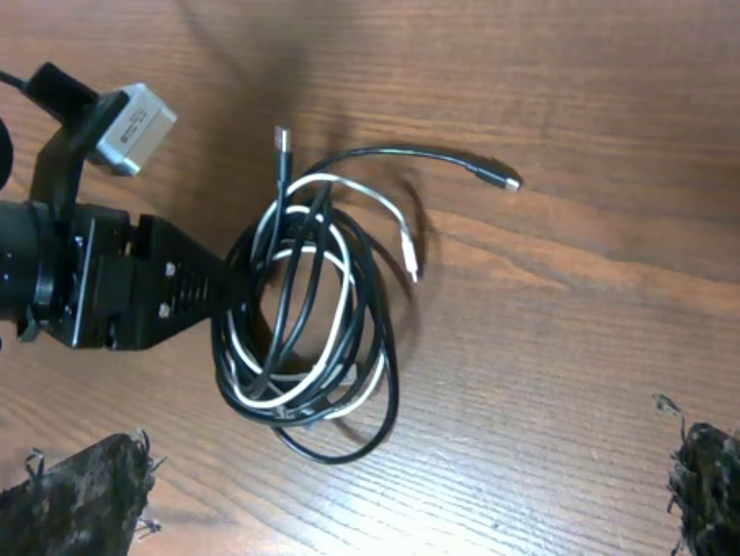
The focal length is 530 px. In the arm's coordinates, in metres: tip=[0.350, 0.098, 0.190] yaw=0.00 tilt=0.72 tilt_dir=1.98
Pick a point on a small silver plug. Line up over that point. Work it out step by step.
Small silver plug: at (503, 180)
Where the gripper would land: (527, 438)
Gap right in the picture ≈ -0.005 m
Gap up in the picture ≈ 0.141 m
Picture right, in the arm's axes = (cos(yaw), sin(yaw)) = (cos(0.00), sin(0.00)) = (1.000, 0.000)
Picture up, in the arm's axes = (-sin(yaw), cos(yaw)) = (0.000, 1.000)
Move = gap right · picture right + gap up · picture up = -0.005 · (1.000, 0.000) + 0.141 · (0.000, 1.000) = (-0.005, 0.141) m
Goal = tip + move = (0.350, 0.098) + (-0.005, 0.141) = (0.345, 0.239) m
Distance to move = √((-0.005)² + 0.141²) = 0.141 m
Lined up before moving (within 0.02 m)? 0.141 ≥ 0.02, so no
